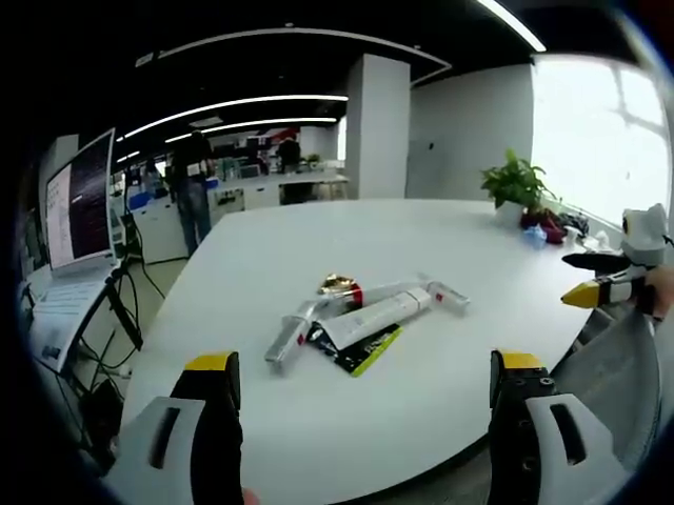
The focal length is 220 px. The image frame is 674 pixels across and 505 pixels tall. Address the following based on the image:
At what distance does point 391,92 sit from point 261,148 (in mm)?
3124

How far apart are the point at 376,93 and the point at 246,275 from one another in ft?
9.205

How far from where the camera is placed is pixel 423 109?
2.874m

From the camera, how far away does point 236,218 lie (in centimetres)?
89.9

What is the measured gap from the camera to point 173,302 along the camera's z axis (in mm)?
344

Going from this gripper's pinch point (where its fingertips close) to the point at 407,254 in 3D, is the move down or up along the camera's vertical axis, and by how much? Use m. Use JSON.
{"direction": "up", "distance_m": 0.063}

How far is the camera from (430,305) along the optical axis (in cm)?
38.7

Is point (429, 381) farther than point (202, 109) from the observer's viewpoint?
No

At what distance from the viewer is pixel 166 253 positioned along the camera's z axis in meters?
1.892

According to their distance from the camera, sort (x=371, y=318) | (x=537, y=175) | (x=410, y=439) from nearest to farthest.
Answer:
(x=410, y=439) → (x=371, y=318) → (x=537, y=175)

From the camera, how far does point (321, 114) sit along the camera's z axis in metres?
4.745

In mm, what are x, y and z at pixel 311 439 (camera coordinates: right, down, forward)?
(-49, 187, 171)

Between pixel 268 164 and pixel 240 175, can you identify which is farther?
pixel 268 164

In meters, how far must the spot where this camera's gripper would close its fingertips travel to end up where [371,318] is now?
0.201

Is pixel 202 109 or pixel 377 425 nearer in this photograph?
pixel 377 425

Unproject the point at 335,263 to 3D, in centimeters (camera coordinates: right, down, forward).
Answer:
(-5.4, 1.1, 52.9)

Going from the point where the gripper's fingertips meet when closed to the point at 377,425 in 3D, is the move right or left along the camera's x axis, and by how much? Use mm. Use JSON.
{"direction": "right", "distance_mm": 23}

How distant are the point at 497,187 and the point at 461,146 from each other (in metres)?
2.073

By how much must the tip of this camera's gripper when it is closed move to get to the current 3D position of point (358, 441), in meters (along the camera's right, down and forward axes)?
(0.003, 0.137, 0.048)

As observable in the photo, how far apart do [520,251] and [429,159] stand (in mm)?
2880

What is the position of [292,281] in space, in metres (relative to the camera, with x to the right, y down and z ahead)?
(-0.138, 0.047, 0.450)

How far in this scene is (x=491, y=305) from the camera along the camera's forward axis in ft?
1.242

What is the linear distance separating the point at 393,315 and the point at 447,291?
0.118 meters

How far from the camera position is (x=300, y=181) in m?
2.366

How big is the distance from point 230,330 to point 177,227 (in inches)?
94.88

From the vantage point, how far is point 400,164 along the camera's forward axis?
9.298 feet

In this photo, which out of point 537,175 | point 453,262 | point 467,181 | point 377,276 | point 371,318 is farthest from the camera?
point 467,181
